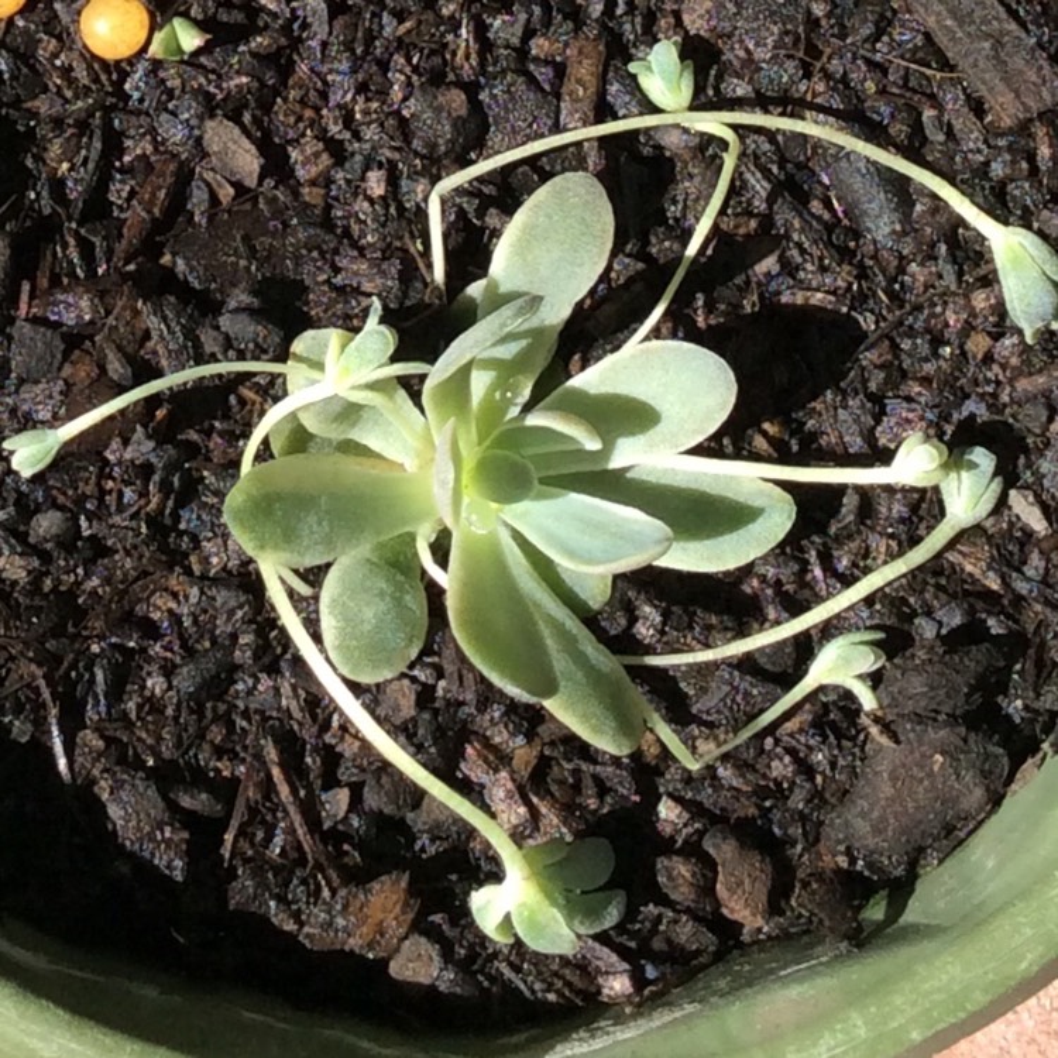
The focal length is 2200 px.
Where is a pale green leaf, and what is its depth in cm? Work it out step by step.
Pixel: (545, 271)
Opposite edges: (480, 438), (584, 175)
Span in pixels = sqrt((584 - 480)^2 + (438 - 175)^2) = 283 px
Actual span: about 1.5 cm
Depth = focal length * actual span / span in pixels = 2200 * 1.5 / 283 = 11.7 cm
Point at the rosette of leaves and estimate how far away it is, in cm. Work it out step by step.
Pixel: (504, 478)
Opposite edges: (263, 563), (732, 390)
Span in pixels = sqrt((732 - 263)^2 + (563 - 390)^2) = 500 px
Actual span: about 2.7 cm
Depth = focal length * actual span / span in pixels = 2200 * 2.7 / 500 = 11.9 cm
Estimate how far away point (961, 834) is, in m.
0.126
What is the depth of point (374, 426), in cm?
11.8
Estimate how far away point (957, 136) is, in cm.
12.9
